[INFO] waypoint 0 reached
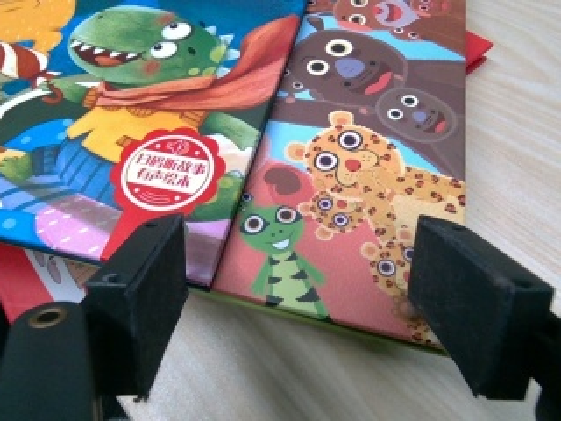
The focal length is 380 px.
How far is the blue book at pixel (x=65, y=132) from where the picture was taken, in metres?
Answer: 0.137
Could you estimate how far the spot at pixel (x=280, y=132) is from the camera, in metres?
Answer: 0.141
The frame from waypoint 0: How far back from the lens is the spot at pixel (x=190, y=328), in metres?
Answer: 0.138
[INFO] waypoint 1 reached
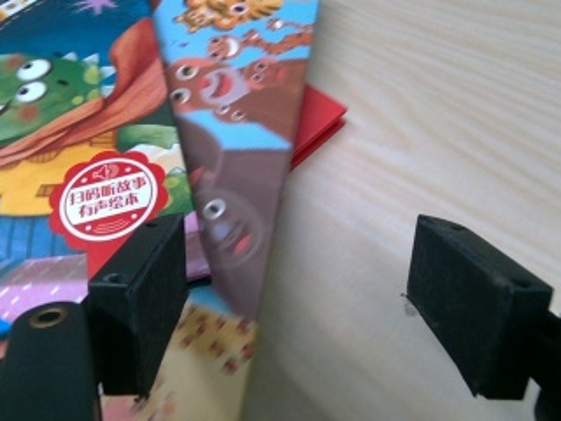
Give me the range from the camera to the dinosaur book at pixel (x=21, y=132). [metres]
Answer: 0.128
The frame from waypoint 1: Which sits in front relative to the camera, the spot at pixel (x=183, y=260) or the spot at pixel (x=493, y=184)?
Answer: spot at pixel (x=183, y=260)
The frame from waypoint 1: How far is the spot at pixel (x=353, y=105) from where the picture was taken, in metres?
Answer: 0.188
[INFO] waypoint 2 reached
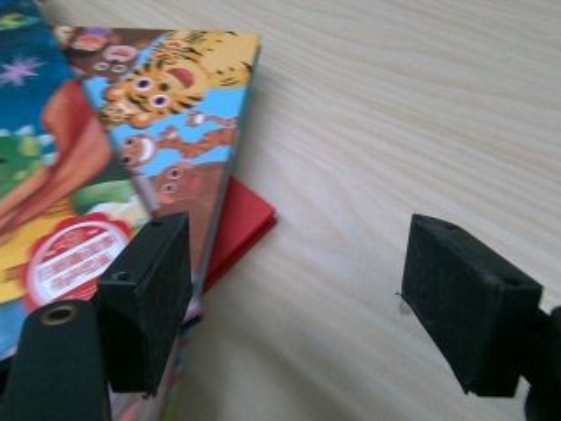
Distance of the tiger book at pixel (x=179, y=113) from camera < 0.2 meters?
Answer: Yes.
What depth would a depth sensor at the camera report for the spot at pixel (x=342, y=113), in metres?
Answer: 0.198
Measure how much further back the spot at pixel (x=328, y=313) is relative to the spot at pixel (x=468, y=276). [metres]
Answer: 0.071
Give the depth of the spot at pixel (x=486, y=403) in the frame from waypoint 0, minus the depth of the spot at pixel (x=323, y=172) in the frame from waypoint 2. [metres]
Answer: -0.056
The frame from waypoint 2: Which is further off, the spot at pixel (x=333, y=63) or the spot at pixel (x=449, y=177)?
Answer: spot at pixel (x=333, y=63)
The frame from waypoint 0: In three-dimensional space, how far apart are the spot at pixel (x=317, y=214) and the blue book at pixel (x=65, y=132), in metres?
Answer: 0.097
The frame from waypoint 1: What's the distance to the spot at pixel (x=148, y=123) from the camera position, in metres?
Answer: 0.139
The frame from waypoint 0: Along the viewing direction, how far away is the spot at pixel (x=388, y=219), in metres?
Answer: 0.123
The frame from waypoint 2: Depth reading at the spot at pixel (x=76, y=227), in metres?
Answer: 0.126
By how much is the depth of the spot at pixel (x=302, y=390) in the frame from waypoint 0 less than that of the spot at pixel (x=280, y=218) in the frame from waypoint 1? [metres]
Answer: 0.032
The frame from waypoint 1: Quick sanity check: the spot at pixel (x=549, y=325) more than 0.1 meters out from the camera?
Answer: No.
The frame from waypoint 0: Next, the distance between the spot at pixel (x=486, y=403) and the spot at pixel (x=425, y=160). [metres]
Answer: 0.081
